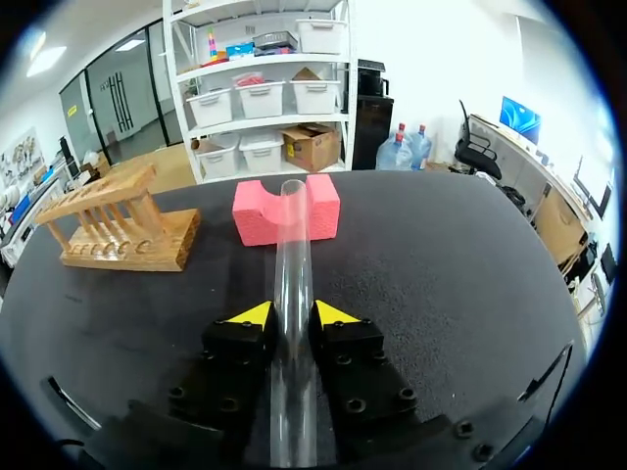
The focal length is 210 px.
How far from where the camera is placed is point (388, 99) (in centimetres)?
124.0

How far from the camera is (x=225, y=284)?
144 mm

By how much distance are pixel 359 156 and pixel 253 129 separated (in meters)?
0.886

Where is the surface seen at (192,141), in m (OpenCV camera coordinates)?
(-0.737, -0.594, 1.197)

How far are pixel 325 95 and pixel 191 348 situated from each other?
1.342 metres

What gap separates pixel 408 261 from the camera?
0.507 feet

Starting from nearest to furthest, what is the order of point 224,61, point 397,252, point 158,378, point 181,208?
point 158,378 → point 397,252 → point 181,208 → point 224,61

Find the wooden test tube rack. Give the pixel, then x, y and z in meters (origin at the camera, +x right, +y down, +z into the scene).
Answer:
(122, 230), at (-0.194, 0.003, 0.166)

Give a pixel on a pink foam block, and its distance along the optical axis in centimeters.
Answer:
[323, 208], 15.3 centimeters

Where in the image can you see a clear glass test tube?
[292, 246]

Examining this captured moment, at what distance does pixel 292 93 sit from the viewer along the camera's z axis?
1170 millimetres

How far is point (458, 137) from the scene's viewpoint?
1.741m

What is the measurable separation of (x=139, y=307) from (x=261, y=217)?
13.0 cm

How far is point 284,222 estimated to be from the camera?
13.5 cm

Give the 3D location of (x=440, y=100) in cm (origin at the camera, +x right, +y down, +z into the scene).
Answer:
(145.2, -132.0, 146.3)

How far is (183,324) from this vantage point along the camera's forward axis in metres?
0.118

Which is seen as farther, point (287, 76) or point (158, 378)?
point (287, 76)

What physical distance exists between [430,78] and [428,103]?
27.8 centimetres

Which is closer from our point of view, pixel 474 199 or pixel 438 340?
pixel 438 340

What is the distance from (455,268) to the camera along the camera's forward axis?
145 millimetres
